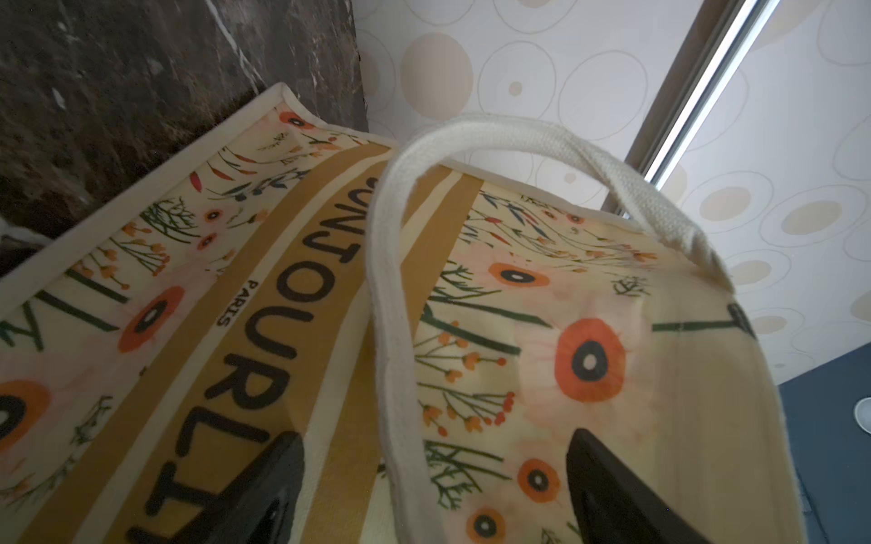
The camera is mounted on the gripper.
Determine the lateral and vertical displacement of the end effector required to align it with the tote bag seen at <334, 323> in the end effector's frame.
Left 34 millimeters / up 23 millimeters

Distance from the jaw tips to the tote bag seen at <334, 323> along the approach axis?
30 millimeters

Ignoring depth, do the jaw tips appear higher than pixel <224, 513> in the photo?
Yes

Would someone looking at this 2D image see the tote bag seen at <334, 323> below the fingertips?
No

